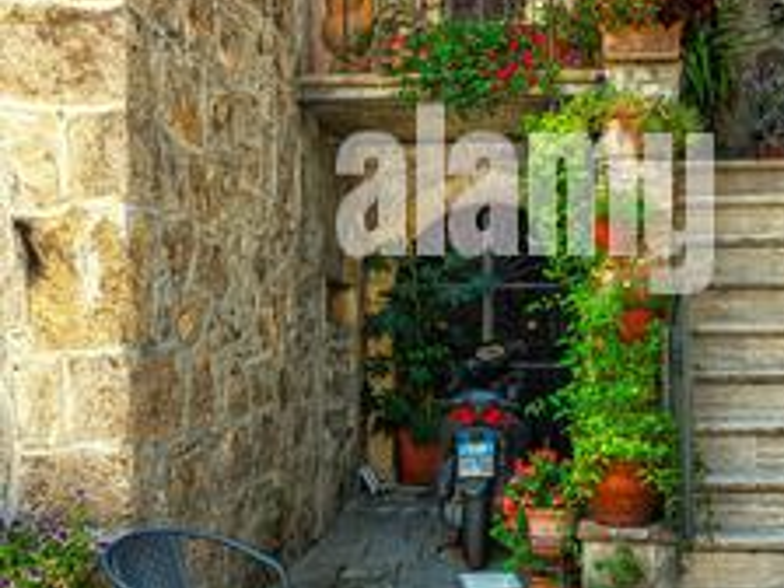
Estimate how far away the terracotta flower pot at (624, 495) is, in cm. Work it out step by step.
Endpoints: (589, 501), (659, 501)
Physical size ≈ 28.2 cm
Apparent size = 659 - 589 = 70 px
Focal length ≈ 1290 px
Distance from the camera = focal length · physical size / apparent size = 1290 · 28.2 / 70 = 519.7 cm
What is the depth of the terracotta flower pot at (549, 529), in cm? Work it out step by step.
Endpoints: (551, 506), (551, 560)
Physical size ≈ 23.0 cm
Apparent size = 560 - 506 = 54 px
Distance from the camera = focal length · physical size / apparent size = 1290 · 23.0 / 54 = 549.4 cm
